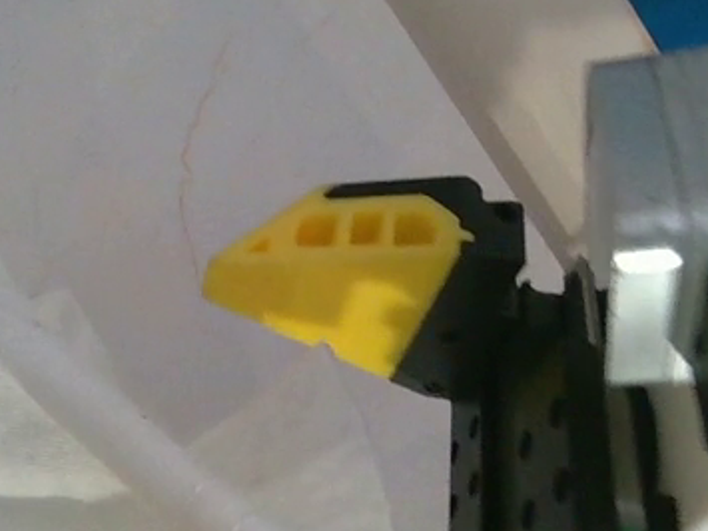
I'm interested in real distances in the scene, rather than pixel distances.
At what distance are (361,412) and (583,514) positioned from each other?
0.296 meters

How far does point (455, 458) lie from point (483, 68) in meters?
0.512

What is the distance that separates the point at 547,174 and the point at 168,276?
0.404 m

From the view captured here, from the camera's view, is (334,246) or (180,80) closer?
(334,246)

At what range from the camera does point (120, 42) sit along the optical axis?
1.364ft

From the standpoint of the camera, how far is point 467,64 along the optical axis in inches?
26.54

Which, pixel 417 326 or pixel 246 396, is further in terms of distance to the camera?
pixel 246 396

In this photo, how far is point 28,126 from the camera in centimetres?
35.7

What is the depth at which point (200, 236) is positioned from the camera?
403mm

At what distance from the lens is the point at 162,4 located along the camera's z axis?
0.448m

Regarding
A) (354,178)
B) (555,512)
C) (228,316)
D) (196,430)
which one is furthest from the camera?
(354,178)

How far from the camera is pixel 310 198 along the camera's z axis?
203 mm

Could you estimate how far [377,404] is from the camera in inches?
17.54

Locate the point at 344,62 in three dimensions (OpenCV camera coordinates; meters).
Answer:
(-0.008, -0.137, 0.546)

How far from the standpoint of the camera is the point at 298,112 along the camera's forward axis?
0.493 metres

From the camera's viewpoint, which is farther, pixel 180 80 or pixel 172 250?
pixel 180 80

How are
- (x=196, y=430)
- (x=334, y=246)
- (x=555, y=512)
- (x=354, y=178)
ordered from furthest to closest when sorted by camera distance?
(x=354, y=178) > (x=196, y=430) > (x=334, y=246) > (x=555, y=512)

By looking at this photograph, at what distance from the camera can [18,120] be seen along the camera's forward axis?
355 millimetres

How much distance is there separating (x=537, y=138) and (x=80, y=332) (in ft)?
1.509

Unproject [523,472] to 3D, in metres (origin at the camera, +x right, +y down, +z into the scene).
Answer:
(0.037, 0.045, 0.170)

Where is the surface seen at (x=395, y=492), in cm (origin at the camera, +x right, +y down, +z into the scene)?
(2.3, 12.5, 42.9)

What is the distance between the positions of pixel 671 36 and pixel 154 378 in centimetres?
45.3

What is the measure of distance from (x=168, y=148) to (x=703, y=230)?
0.341 metres
